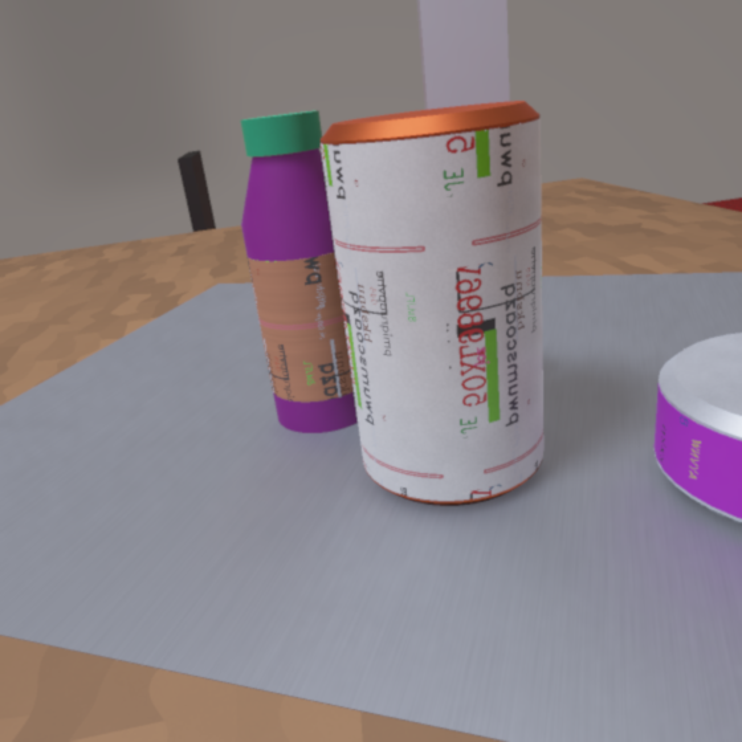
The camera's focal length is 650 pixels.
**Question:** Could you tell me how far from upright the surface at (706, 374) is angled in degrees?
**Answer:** 90

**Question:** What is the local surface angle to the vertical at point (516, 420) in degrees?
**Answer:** 0

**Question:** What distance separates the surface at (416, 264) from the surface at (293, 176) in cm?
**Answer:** 8

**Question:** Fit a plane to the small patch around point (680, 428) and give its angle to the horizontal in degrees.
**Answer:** 90

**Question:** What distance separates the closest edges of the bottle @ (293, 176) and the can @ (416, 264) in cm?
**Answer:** 2

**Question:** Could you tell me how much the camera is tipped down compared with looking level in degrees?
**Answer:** 23

